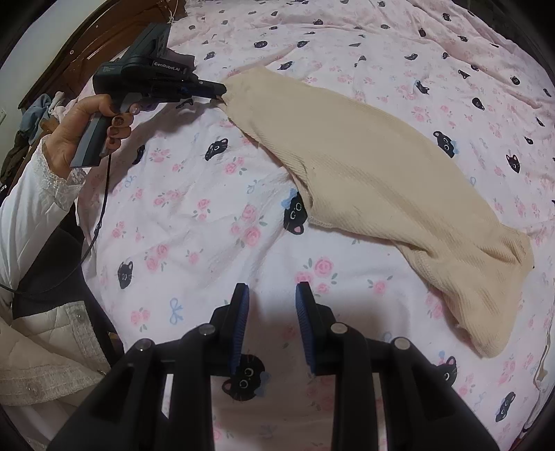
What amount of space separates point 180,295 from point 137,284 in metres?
0.048

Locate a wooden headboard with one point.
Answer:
[86,38]

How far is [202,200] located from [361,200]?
0.129 meters

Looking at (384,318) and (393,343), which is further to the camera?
(384,318)

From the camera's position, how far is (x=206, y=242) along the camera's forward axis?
15.4cm

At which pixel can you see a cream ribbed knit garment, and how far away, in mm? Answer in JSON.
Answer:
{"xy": [374, 180], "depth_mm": 150}

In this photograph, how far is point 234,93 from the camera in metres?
0.256

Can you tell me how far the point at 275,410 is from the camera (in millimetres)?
103

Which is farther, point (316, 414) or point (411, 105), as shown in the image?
point (411, 105)

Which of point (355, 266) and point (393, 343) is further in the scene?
point (355, 266)

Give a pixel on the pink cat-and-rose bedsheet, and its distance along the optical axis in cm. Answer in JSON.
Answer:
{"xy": [194, 222], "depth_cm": 16.5}

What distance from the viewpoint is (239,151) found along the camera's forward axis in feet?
0.637

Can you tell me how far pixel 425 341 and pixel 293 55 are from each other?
46.5cm

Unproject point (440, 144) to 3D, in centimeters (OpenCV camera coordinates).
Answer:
(17.5, -9.2, 15.6)

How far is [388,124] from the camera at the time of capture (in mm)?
175

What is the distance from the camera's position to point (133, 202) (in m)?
0.194

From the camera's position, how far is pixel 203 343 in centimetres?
6.8

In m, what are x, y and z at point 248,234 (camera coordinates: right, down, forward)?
(-0.016, 0.001, 0.149)

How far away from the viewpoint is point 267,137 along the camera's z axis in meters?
0.190

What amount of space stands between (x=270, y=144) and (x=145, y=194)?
13.7 centimetres
